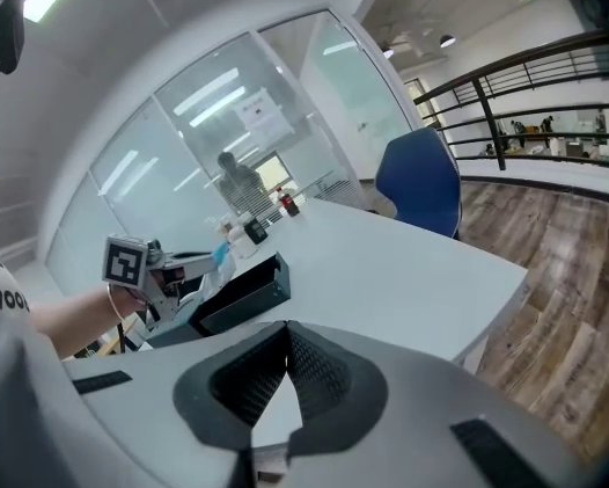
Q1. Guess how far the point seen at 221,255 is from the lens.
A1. The depth is 11.1 inches.

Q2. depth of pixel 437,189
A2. About 24.5 inches.

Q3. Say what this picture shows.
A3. It shows a wide-angle, tilted view of an indoor space where a hand-held gripper is being used over a dark box on a white table.

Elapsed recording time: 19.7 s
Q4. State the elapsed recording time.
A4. The elapsed recording time is 19.7 s.

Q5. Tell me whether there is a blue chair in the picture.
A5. Yes, there is a blue chair by the table.

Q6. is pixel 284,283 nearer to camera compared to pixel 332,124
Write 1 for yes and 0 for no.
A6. 1

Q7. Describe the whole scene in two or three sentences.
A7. A white table stands beside a frosted glass partition, with a dark open box, some bottles and a blue chair around it. On the left, a person's arm holds a gripper device with a square black-and-white marker over the box, while the dark jaws of another gripper show at the bottom. Wood-look flooring and a dark railing are on the right.

